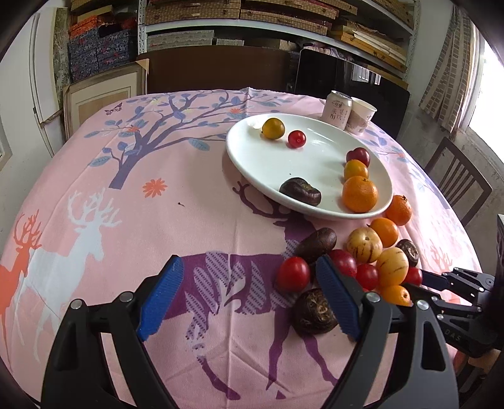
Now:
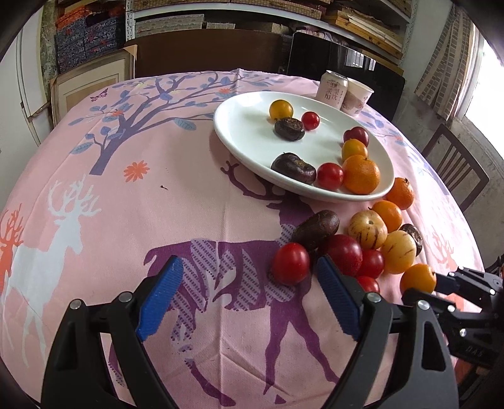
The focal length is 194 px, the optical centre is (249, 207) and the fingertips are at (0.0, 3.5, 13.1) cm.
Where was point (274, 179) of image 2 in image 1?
[281, 200]
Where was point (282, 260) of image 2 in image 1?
[285, 272]
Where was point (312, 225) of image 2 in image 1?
[312, 241]
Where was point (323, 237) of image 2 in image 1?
[321, 252]
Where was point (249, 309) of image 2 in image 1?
[255, 313]
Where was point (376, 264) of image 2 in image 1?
[371, 277]
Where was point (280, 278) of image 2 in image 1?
[284, 287]
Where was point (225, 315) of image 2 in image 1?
[234, 318]
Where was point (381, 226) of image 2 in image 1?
[377, 242]
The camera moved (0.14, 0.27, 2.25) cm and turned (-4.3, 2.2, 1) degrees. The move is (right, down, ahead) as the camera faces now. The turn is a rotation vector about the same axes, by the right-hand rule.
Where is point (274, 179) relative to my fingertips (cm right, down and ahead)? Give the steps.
In image 1: (281, 200)
Lens distortion: small
Corrected for the turn = (281, 200) rotated by (4.3, -2.2, -1) degrees = (273, 185)
Disparity in y = 185 - 179 = 6 px, too small to triangulate
Depth by eye ~ 16.6 cm
Right of the camera = (x - centre x) * depth / focal length = (274 - 249) * 16.6 / 194 = 2.1 cm
Down from the camera = (y - centre y) * depth / focal length = (179 - 207) * 16.6 / 194 = -2.4 cm
Offset = (right, down, depth) - fingertips = (2.1, -2.4, 16.6) - (0.0, 3.5, 13.1) = (2.1, -5.9, 3.5) cm
If I closed now, would that point be between the fingertips? no
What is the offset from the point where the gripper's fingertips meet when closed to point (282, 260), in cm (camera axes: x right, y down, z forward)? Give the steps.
In image 1: (285, 272)
Lens distortion: small
Corrected for the turn = (285, 272) rotated by (4.3, -2.2, -1) degrees = (278, 255)
Disparity in y = 255 - 260 = -5 px, too small to triangulate
Depth by eye ~ 12.7 cm
Right of the camera = (x - centre x) * depth / focal length = (282 - 249) * 12.7 / 194 = 2.2 cm
Down from the camera = (y - centre y) * depth / focal length = (260 - 207) * 12.7 / 194 = 3.5 cm
Offset = (right, down, depth) - fingertips = (2.2, 3.5, 12.7) - (0.0, 3.5, 13.1) = (2.2, 0.0, -0.4) cm
If I closed now, would that point be between the fingertips? maybe
